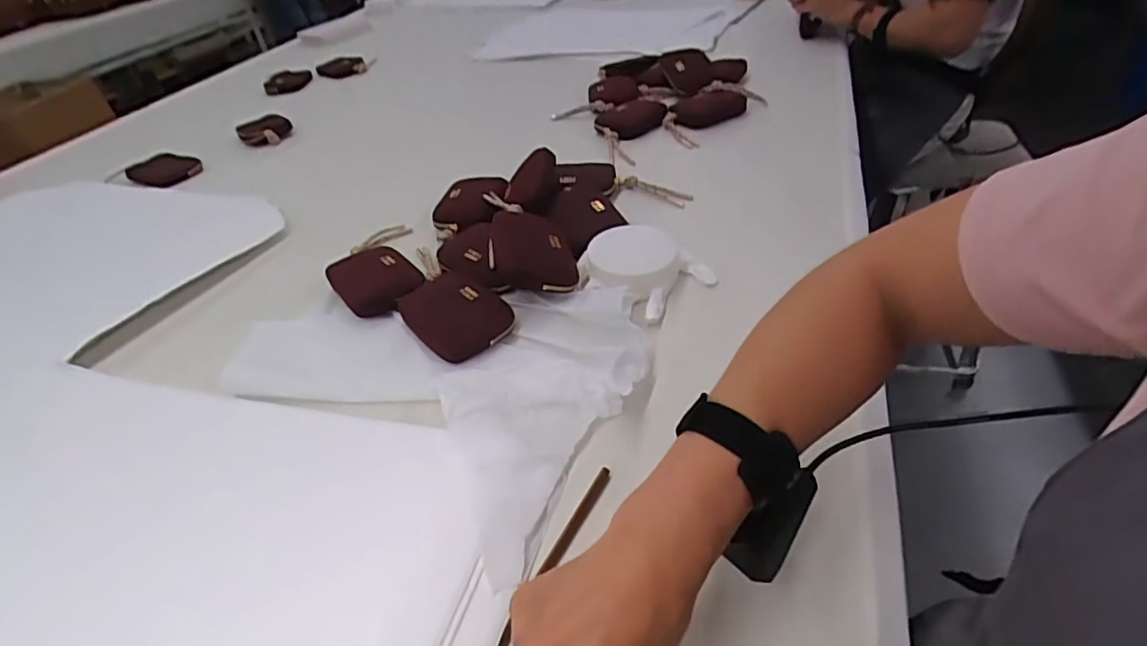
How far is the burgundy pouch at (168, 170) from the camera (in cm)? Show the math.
Edge pixels: (133, 182), (197, 157)
True size ≈ 12.4 cm
Size in pixels = √((197 − 133)² + (182 − 157)²) = 69 px
Focal length ≈ 590 px
Distance from the camera = focal length × true size ÷ size in pixels = 590 × 12.4 ÷ 69 = 106.0 cm
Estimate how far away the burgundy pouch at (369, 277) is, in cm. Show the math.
Edge pixels: (345, 305), (401, 253)
True size ≈ 8.5 cm
Size in pixels = √((401 − 345)² + (305 − 253)²) = 76 px
Distance from the camera = focal length × true size ÷ size in pixels = 590 × 8.5 ÷ 76 = 66.0 cm
